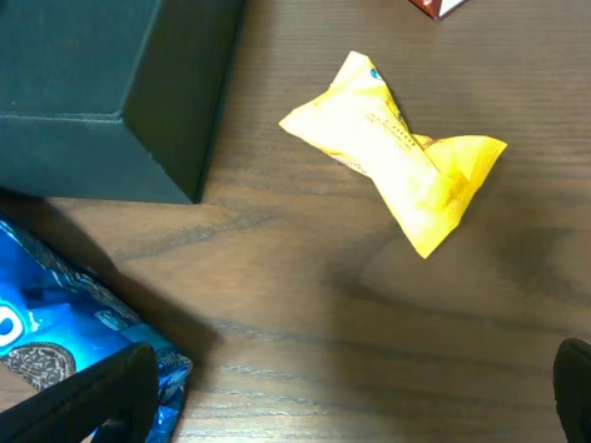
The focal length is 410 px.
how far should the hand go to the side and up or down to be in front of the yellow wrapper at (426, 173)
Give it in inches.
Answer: right: 1.4; up: 0.6
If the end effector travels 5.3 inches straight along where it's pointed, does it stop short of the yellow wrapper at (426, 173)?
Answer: no
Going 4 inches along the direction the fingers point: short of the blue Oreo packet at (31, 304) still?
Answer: no
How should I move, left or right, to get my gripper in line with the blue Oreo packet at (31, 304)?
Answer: left
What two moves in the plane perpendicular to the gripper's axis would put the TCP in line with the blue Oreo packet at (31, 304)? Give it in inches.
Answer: left: 5.2; down: 1.1
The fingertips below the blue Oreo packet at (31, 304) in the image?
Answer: yes
